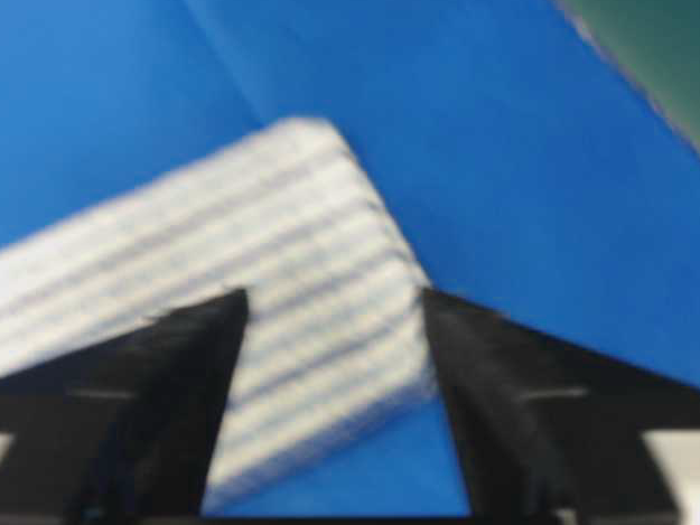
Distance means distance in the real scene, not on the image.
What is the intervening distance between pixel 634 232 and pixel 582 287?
0.110 feet

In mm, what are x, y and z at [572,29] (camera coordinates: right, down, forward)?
(110, -115, 361)

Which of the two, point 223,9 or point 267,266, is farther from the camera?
point 223,9

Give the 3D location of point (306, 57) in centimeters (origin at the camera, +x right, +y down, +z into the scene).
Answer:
(-2.2, -10.2, 36.5)

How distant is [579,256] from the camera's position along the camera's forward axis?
308mm

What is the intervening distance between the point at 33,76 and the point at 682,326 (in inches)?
12.94

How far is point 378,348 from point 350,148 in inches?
3.91

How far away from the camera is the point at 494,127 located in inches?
13.36

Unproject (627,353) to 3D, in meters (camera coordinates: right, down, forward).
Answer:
(0.111, 0.036, 0.293)

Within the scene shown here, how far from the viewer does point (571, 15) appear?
1.207 feet

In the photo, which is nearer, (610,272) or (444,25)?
(610,272)

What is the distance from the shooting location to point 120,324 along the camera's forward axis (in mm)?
307

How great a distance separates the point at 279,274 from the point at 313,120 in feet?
0.267

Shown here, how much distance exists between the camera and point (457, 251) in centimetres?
31.5

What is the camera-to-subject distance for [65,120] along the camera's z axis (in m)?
0.357

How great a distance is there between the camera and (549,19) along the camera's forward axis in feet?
1.197

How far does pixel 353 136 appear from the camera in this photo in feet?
1.125

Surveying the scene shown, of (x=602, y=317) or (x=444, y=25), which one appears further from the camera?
(x=444, y=25)

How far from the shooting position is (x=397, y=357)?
296 millimetres

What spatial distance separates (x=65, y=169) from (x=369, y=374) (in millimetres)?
175
